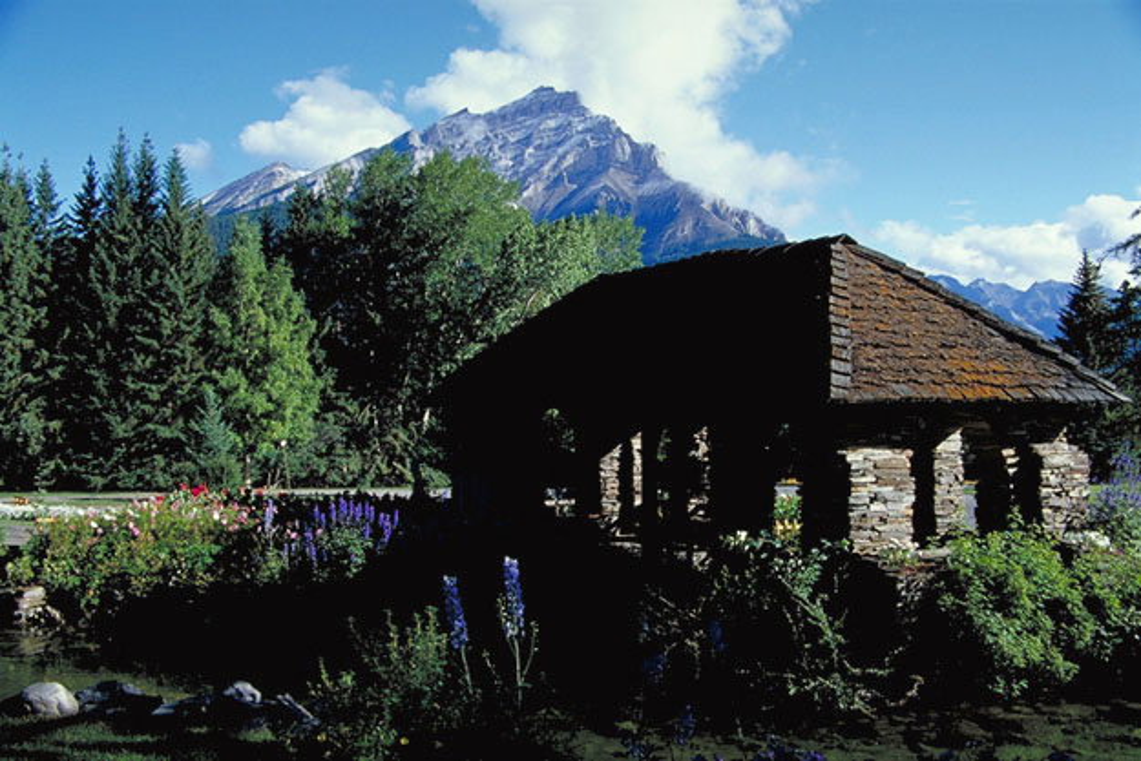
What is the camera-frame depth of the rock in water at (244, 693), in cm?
669.1
